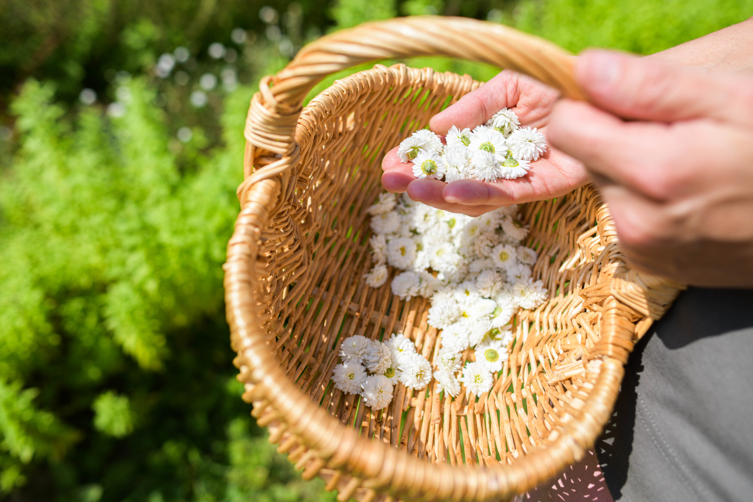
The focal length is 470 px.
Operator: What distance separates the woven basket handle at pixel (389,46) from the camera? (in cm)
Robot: 27.7 cm
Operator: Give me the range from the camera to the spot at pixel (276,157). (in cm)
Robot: 34.2 cm
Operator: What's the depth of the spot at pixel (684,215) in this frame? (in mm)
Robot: 253 mm
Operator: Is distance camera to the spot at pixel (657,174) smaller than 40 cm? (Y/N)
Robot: Y
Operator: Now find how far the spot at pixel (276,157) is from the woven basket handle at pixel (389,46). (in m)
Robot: 0.116 m
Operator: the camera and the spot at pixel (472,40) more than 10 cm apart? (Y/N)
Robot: Y
